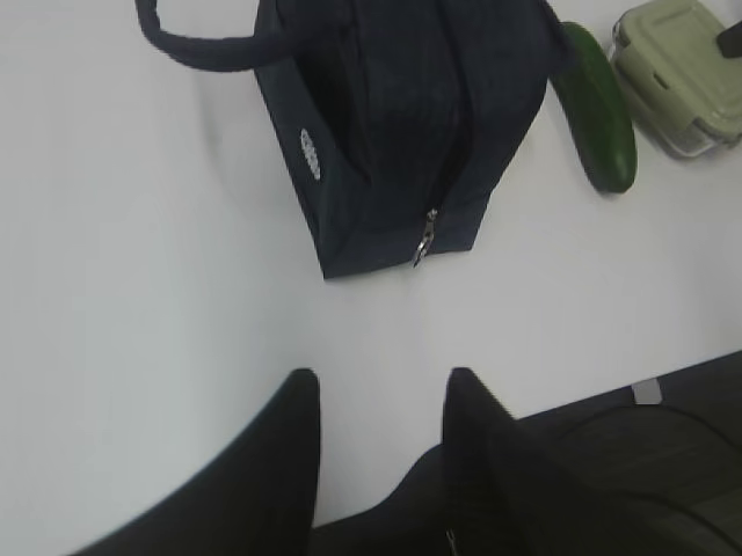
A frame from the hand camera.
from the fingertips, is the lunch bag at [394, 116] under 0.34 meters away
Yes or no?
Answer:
Yes.
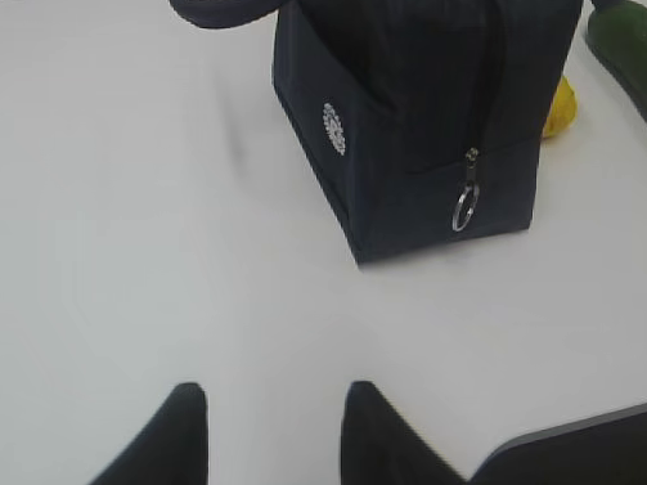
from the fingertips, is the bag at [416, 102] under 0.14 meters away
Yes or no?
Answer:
No.
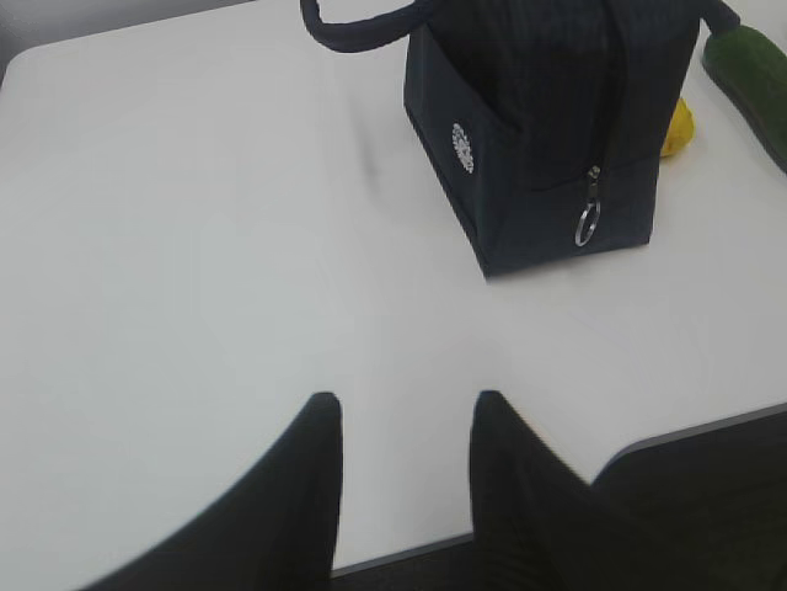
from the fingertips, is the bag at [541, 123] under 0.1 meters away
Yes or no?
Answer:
No.
